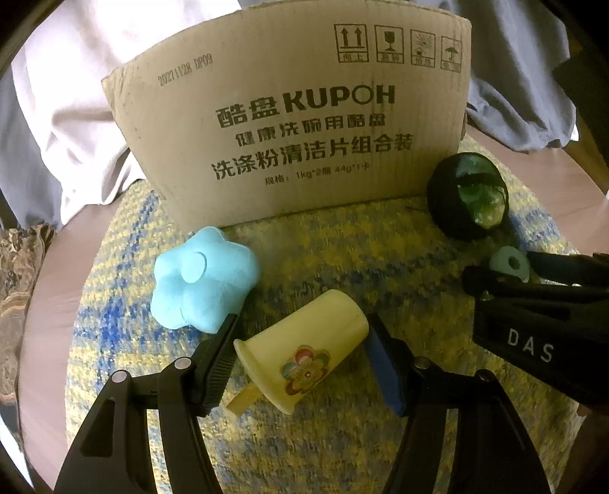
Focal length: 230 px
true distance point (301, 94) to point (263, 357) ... 127 mm
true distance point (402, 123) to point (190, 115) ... 126 mm
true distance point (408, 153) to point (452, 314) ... 108 mm
